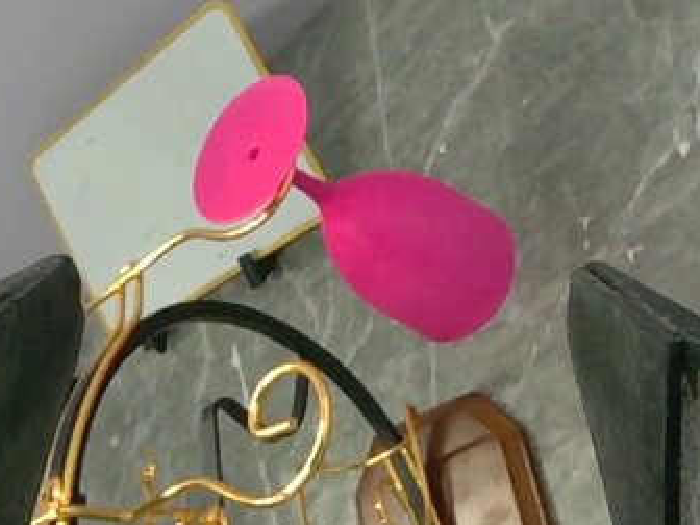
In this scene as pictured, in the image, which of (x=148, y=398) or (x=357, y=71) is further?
(x=148, y=398)

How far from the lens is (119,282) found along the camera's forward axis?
0.42 m

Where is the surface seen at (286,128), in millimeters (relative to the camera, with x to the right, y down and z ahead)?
(-28, -60, 359)

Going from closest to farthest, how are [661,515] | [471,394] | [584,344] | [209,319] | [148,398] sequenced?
[661,515], [584,344], [209,319], [471,394], [148,398]

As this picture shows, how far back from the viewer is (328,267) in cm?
69.3

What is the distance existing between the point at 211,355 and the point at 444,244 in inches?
15.35

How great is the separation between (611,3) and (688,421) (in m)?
0.54

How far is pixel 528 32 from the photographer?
2.037ft

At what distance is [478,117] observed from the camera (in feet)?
2.07

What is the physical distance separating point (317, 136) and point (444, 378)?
27.9 centimetres

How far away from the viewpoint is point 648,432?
4.43 inches

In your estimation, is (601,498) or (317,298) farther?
(317,298)

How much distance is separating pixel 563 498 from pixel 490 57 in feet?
1.10

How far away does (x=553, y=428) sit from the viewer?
1.693 feet

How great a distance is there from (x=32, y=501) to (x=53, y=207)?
737 mm

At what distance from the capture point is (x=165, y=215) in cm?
75.4

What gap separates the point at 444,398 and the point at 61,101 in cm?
49.5

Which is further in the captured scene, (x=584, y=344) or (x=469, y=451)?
(x=469, y=451)

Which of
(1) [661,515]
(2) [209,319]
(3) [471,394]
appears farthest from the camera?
(3) [471,394]

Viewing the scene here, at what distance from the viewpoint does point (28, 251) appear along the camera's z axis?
3.166ft

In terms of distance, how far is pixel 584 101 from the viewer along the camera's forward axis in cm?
56.9

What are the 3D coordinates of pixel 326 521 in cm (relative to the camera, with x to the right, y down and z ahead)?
(-1.7, 18.6, 61.4)

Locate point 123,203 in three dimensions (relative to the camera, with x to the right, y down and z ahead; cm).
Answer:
(-21.4, -5.7, 77.4)
